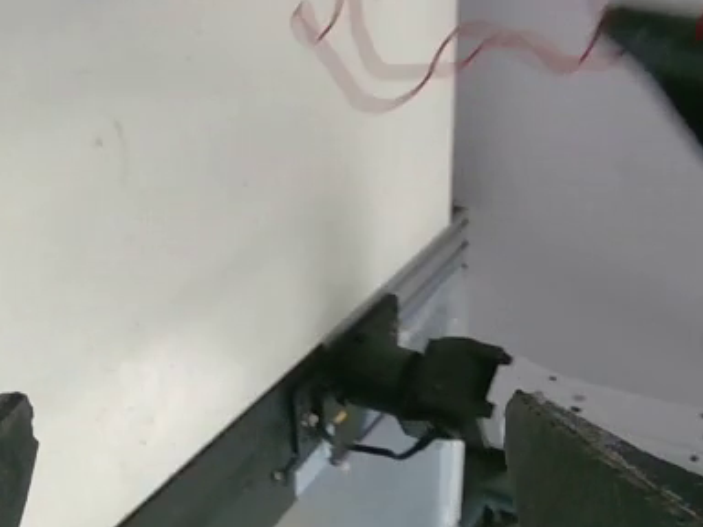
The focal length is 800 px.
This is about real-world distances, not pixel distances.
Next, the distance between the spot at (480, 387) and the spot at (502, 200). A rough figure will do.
Just about 33 cm.
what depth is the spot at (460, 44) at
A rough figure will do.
85 cm, roughly.
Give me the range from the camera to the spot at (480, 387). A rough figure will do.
64 cm or so.
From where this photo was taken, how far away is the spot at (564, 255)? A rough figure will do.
I'd say 91 cm.
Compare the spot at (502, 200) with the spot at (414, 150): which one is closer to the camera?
The spot at (414, 150) sits closer.
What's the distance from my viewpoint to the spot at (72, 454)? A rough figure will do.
Estimated at 42 cm.
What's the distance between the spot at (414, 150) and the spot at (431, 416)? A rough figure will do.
Looks like 26 cm.
